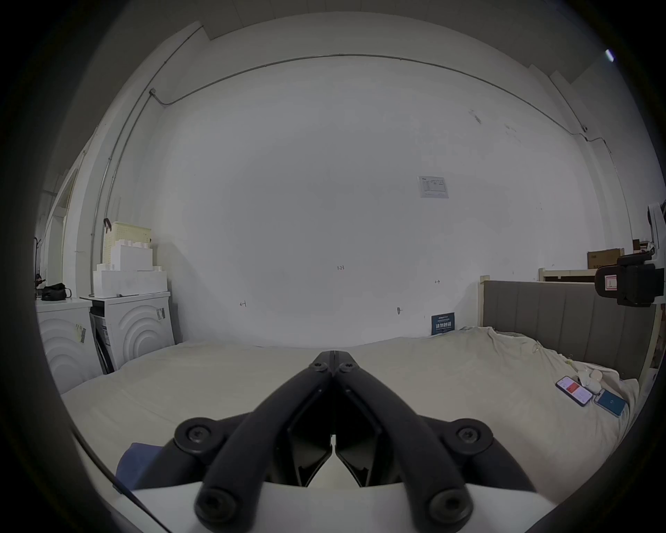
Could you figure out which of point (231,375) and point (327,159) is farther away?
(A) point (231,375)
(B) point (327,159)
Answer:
B
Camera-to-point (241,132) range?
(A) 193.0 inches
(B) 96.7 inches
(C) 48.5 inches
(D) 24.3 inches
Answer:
C
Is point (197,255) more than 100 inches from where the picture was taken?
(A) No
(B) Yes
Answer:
A
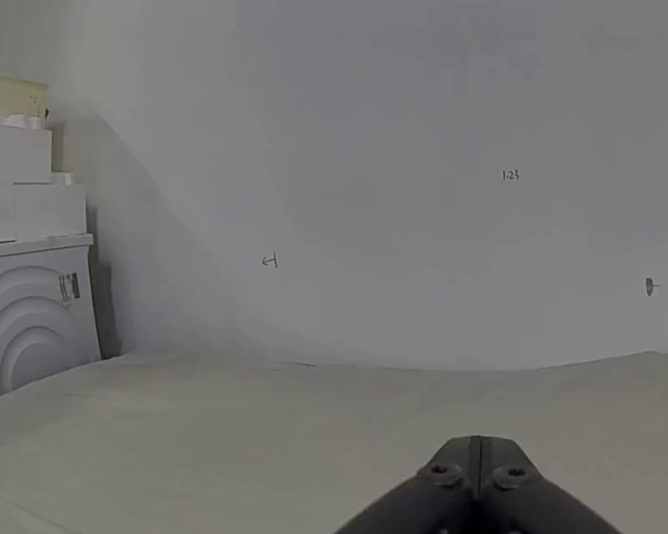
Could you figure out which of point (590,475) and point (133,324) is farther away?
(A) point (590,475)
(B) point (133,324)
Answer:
B
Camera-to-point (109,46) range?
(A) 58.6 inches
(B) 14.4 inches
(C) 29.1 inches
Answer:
A
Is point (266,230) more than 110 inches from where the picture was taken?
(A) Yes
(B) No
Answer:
B
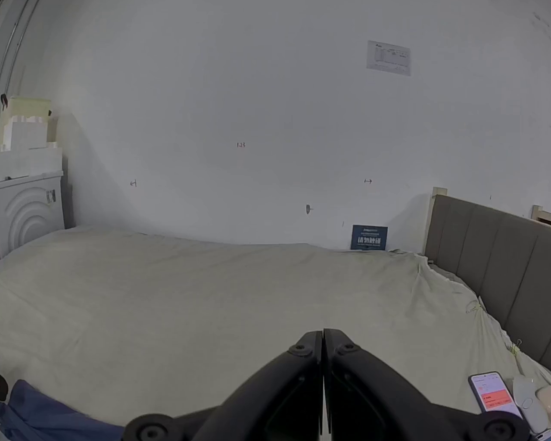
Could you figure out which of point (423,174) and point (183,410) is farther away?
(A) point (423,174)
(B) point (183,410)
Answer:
A
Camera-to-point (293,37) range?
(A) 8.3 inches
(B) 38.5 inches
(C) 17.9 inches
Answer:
B
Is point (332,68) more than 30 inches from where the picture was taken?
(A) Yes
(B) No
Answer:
A
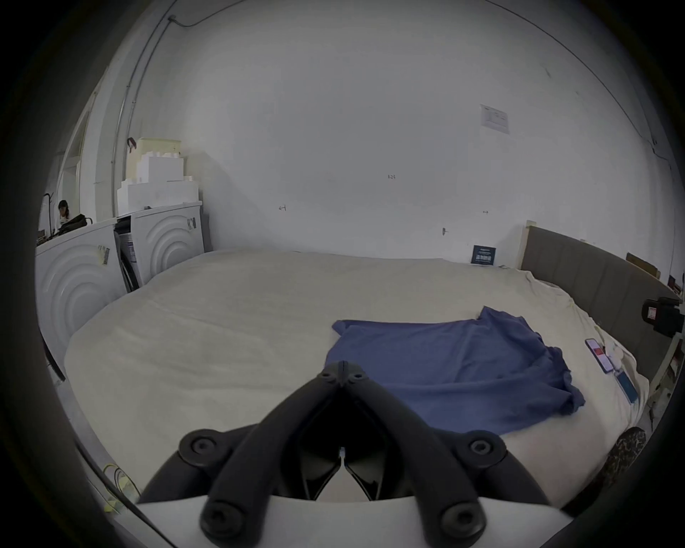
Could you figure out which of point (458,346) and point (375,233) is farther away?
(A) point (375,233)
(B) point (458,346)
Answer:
A
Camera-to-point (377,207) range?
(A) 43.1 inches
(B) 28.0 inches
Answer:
A
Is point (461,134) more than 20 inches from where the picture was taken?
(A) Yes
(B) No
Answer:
A
